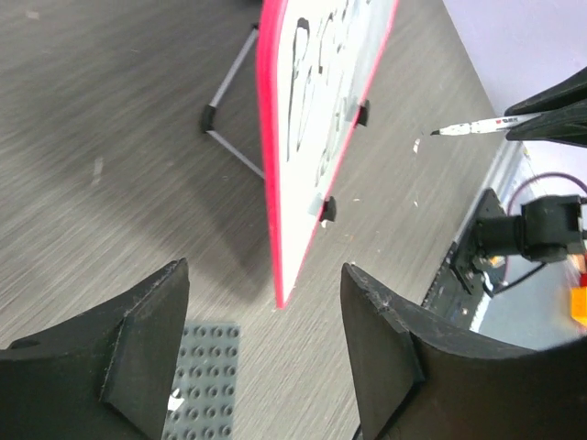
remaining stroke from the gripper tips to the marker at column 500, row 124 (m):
0.166
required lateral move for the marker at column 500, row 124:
right
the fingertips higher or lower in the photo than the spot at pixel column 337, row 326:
higher
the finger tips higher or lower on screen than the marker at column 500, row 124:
lower
